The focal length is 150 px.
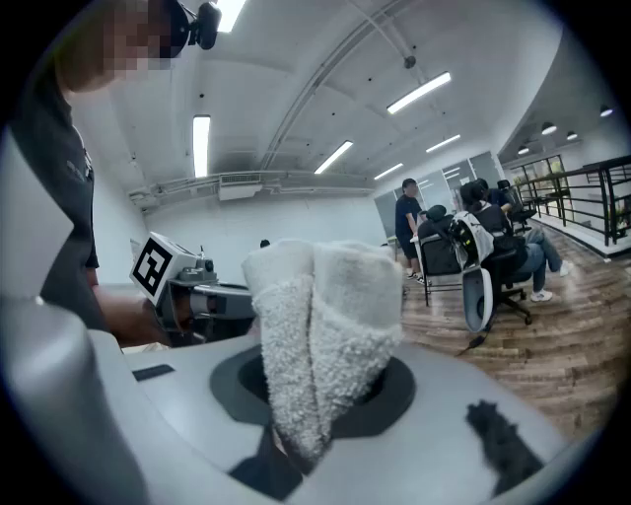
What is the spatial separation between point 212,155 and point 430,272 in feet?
13.52

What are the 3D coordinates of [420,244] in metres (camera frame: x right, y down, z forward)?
(1.192, -0.121, 1.522)

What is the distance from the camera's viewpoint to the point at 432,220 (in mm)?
1147

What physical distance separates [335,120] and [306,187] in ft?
6.25

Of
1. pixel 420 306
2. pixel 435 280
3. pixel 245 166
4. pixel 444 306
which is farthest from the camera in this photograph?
pixel 245 166

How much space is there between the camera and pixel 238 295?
0.16m

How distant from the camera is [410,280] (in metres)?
2.33

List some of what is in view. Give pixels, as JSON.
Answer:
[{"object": "cloth", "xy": [321, 335]}]

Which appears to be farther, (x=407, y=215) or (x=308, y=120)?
(x=308, y=120)

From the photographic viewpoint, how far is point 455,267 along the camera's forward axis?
1216 millimetres

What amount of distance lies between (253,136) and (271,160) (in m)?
0.79

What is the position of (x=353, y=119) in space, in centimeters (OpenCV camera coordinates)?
(85.3, -322.6, 278.2)

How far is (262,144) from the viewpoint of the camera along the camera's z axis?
2569mm

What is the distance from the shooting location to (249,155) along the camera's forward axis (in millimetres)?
2749

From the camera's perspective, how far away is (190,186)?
2335 millimetres

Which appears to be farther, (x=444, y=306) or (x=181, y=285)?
(x=444, y=306)

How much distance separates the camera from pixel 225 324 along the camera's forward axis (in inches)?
6.81

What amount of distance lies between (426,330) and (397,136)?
5492 millimetres
